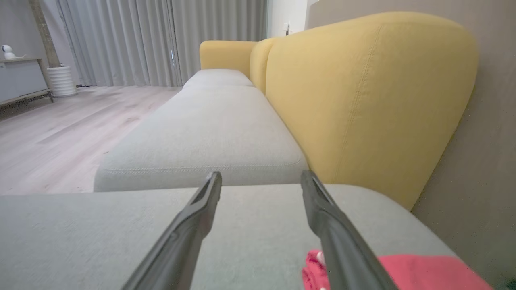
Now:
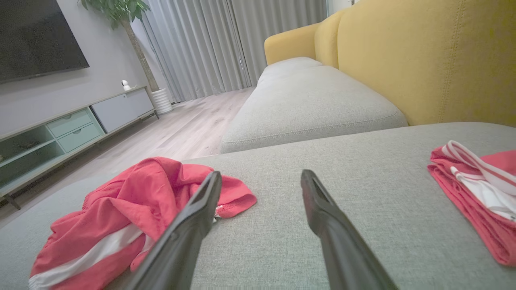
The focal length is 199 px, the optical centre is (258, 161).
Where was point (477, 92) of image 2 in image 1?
[367, 156]
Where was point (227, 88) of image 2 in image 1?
[153, 82]
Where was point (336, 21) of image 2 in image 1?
[268, 48]
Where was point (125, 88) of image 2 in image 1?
[8, 55]
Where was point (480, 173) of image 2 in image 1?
out of view
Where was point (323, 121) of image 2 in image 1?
[228, 160]
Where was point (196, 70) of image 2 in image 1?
[117, 53]
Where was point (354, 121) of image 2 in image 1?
[259, 164]
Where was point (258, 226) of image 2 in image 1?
out of view
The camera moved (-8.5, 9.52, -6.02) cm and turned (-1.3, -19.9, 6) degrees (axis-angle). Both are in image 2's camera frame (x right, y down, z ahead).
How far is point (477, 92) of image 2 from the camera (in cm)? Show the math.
In image 1: (367, 156)
Lens distortion: too large to triangulate
Depth ≈ 40.4 cm
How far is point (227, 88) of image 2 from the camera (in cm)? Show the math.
In image 1: (153, 82)
Lens distortion: small
Corrected for the turn = (153, 82) rotated by (1.3, 19.9, -6) degrees = (223, 93)
Disparity in y = 93 − 88 = 5 px, too small to triangulate
Depth ≈ 363.3 cm
